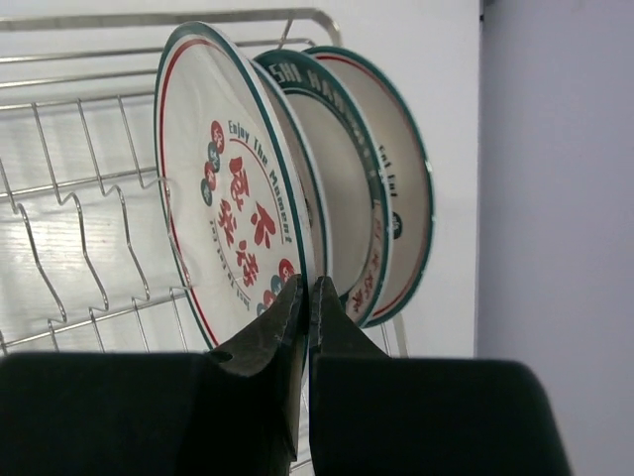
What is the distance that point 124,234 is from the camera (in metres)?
0.332

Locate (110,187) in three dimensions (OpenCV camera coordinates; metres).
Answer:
(-0.183, -0.040, 0.328)

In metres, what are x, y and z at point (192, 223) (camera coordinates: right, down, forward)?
(-0.090, -0.008, 0.261)

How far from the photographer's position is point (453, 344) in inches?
18.25

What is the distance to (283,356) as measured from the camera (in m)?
0.076

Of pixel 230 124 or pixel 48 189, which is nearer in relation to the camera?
pixel 230 124

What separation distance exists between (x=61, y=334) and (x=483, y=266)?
0.482 metres

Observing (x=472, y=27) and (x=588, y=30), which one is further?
(x=472, y=27)

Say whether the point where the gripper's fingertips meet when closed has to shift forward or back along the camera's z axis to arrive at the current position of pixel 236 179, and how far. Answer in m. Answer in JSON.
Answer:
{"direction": "forward", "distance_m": 0.049}

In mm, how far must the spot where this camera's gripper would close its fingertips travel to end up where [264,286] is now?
53

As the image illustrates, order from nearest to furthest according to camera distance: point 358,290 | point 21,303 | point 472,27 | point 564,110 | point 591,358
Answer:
point 358,290
point 21,303
point 591,358
point 564,110
point 472,27

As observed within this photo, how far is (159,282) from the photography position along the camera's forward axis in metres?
0.342

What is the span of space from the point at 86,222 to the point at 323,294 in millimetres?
285

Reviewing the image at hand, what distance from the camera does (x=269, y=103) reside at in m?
0.151

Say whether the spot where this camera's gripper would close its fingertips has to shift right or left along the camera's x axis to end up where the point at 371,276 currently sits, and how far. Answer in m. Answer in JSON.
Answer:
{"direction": "right", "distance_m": 0.031}

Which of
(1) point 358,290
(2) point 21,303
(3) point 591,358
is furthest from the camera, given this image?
(3) point 591,358

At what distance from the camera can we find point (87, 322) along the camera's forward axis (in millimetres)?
321

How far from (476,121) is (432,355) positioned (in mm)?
288

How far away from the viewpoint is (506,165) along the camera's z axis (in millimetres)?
493

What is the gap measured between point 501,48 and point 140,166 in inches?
18.01

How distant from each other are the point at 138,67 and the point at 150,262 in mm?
169

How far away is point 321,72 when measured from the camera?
0.709 ft

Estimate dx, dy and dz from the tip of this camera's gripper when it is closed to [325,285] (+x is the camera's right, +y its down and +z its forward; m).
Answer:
(0.006, -0.003, -0.021)

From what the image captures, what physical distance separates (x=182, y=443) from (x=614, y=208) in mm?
450

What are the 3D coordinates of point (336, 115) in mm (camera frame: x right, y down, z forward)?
(6, -68, 220)

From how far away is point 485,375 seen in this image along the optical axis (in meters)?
0.033

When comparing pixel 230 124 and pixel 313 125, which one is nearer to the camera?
pixel 230 124
